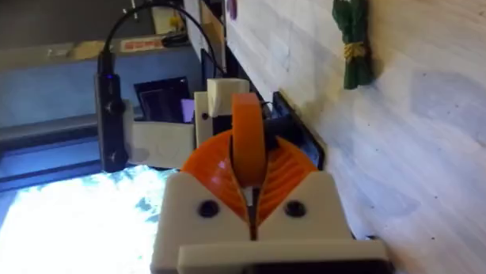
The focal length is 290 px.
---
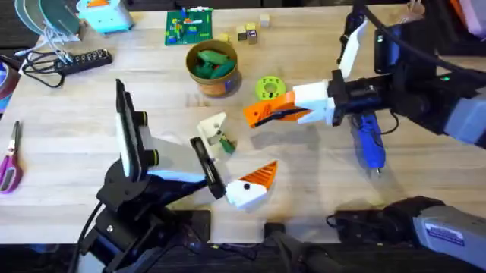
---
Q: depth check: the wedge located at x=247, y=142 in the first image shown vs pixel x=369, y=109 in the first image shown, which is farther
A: I'd go with pixel x=369, y=109 in the first image shown.
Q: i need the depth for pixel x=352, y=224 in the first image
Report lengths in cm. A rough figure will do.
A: It's 42cm away.
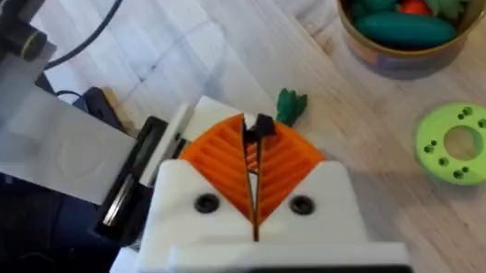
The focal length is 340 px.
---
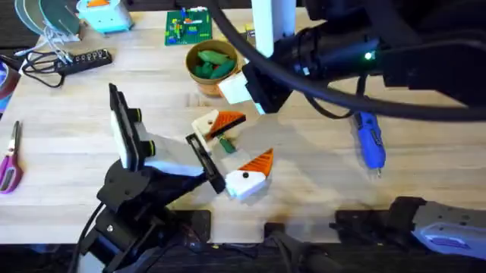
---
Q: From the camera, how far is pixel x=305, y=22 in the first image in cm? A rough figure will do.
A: Its depth is about 45cm.
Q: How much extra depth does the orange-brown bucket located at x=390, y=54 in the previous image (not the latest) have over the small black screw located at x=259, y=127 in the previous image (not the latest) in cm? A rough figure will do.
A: Estimated 14cm.
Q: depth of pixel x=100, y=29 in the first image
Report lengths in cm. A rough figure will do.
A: About 421cm.
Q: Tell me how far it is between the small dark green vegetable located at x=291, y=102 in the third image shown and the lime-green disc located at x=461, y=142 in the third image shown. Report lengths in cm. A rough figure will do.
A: Just about 19cm.
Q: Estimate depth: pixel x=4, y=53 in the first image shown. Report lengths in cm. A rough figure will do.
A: Estimated at 363cm.
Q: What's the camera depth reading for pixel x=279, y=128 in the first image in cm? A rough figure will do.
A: I'd estimate 53cm.
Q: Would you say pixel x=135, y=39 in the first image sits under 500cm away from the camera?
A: Yes.
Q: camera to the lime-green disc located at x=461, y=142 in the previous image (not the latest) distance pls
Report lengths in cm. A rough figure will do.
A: The depth is 37cm.
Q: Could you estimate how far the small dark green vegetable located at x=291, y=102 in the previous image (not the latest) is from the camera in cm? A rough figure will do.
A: About 42cm.
